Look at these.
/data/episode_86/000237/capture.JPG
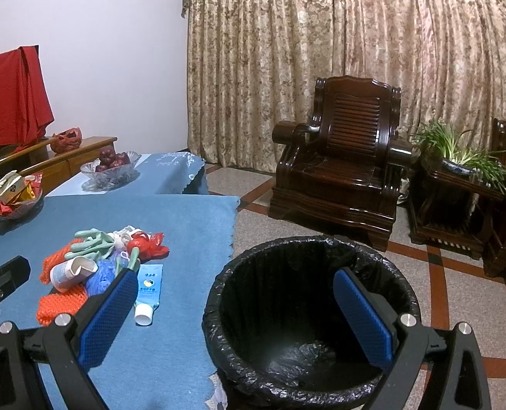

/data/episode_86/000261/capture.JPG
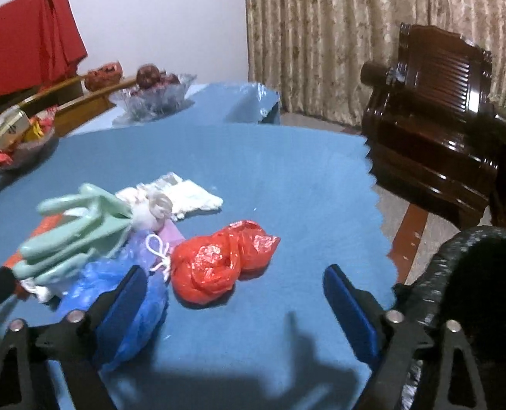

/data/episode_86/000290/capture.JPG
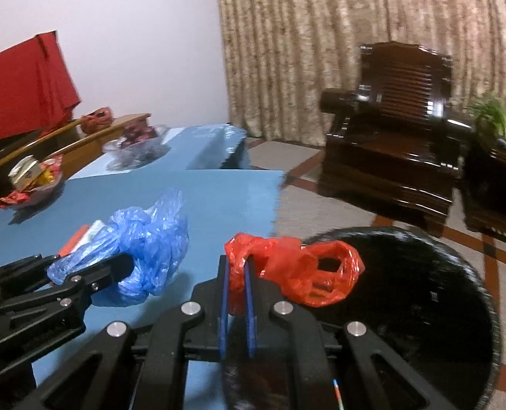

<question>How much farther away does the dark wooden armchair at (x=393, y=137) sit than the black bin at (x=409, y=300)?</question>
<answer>Around 0.97 m.</answer>
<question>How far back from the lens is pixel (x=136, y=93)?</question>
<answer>Around 1.68 m.</answer>
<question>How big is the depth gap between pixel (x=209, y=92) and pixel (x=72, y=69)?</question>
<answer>Around 1.15 m.</answer>
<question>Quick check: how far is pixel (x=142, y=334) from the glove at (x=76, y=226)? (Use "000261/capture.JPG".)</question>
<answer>Around 0.10 m.</answer>
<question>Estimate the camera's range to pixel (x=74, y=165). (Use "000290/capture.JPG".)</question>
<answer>Around 1.13 m.</answer>
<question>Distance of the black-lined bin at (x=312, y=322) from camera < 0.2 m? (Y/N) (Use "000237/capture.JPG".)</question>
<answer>N.</answer>
